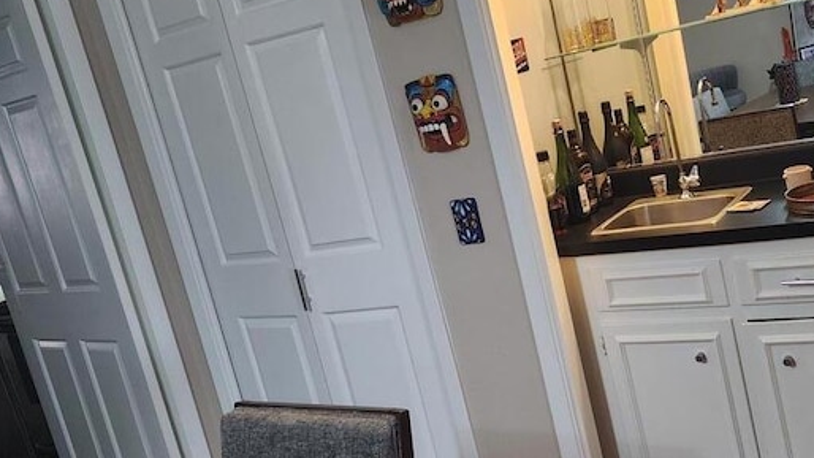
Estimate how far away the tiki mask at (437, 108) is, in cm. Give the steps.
Edges: (426, 75), (447, 153)
Real size ≈ 21.1 cm
Size in the image = √((447 - 426)² + (153 - 75)²) = 81 px
Focal length ≈ 890 px
Distance from the camera = focal length × real size / size in the image = 890 × 21.1 / 81 = 231.8 cm
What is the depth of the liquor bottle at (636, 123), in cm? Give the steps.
Edges: (631, 92), (642, 162)
Real size ≈ 23.6 cm
Size in the image = √((642 - 631)² + (162 - 92)²) = 71 px
Distance from the camera = focal length × real size / size in the image = 890 × 23.6 / 71 = 295.8 cm
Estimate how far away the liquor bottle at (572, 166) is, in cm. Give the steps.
Edges: (560, 123), (567, 220)
Real size ≈ 29.9 cm
Size in the image = √((567 - 560)² + (220 - 123)²) = 97 px
Distance from the camera = focal length × real size / size in the image = 890 × 29.9 / 97 = 274.3 cm
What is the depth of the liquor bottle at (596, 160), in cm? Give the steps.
Edges: (578, 111), (608, 197)
Real size ≈ 30.5 cm
Size in the image = √((608 - 578)² + (197 - 111)²) = 91 px
Distance from the camera = focal length × real size / size in the image = 890 × 30.5 / 91 = 298.3 cm
